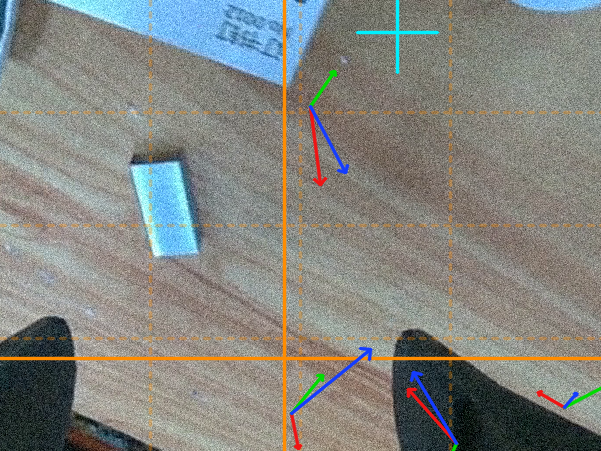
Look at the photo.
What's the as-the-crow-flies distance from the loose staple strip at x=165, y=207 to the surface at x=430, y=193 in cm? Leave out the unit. 6.5
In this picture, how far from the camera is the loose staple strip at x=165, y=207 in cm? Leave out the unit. 17.9
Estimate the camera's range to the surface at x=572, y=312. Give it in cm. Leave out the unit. 21.0
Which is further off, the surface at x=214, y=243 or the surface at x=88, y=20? surface at x=214, y=243
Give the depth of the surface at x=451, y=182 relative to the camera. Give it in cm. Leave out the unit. 18.5
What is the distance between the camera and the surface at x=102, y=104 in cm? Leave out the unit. 16.9
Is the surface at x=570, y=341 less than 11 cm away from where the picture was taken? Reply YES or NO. NO.
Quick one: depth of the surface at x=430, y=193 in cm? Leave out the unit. 18.6
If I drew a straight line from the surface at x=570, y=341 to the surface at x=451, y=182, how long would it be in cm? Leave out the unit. 6.7
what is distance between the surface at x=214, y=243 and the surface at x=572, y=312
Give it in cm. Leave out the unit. 10.0
